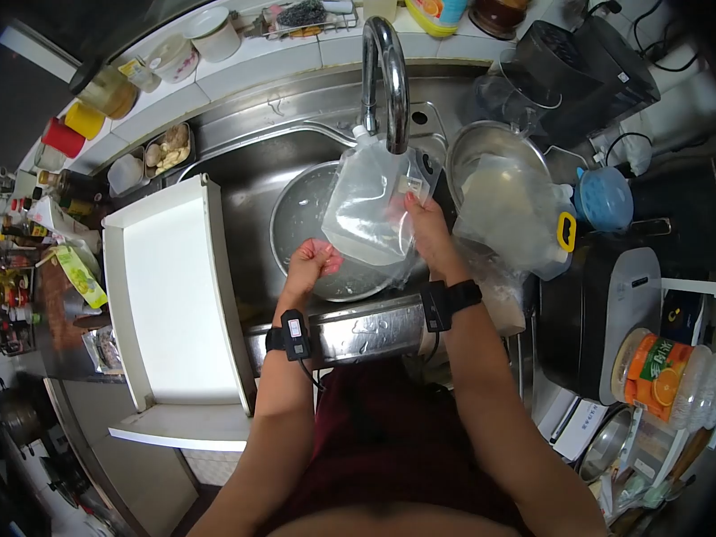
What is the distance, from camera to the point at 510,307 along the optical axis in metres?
0.490

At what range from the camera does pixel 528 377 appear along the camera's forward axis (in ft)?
1.727

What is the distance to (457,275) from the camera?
0.412m

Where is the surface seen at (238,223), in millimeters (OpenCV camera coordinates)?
(-325, -124, 698)

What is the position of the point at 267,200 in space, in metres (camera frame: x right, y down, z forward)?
(-0.243, -0.184, 0.699)

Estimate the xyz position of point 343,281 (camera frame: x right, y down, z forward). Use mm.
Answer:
(-31, 29, 592)

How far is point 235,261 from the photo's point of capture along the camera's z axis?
27.49 inches

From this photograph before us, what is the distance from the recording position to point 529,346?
0.515 metres

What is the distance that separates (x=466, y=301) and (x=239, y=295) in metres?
0.569

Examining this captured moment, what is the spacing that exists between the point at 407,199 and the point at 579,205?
421 mm

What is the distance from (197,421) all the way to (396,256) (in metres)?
0.504

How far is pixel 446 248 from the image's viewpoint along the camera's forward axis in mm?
411

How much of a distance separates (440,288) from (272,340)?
10.15 inches

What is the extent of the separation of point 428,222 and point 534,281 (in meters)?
0.288

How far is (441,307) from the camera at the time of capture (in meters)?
0.356

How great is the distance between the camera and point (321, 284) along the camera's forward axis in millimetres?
594

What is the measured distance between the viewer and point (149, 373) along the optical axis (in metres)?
0.486

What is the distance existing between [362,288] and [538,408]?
0.523 meters
